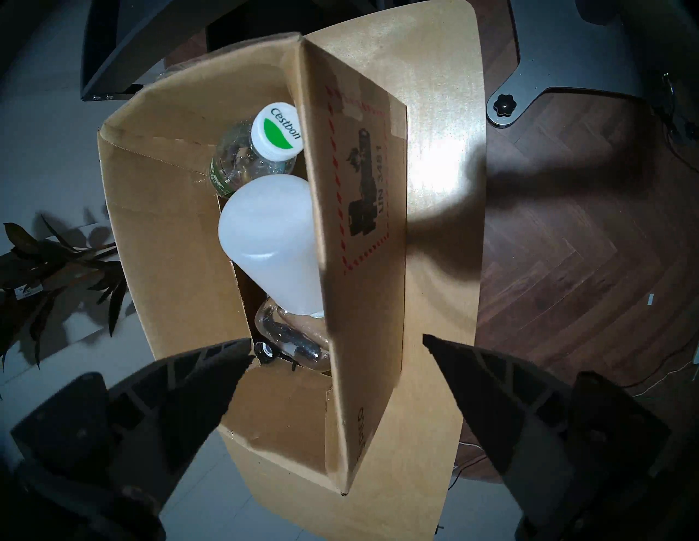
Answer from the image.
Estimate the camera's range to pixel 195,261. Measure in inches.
Roughly 13.8 in.
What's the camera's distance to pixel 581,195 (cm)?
The depth is 75.5 cm.
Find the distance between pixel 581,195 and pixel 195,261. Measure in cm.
About 108.5 cm, straight-line.
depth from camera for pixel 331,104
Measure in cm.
About 12.4 cm from the camera.
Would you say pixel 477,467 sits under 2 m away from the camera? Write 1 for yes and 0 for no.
1
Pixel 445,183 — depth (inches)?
9.4 in or so.
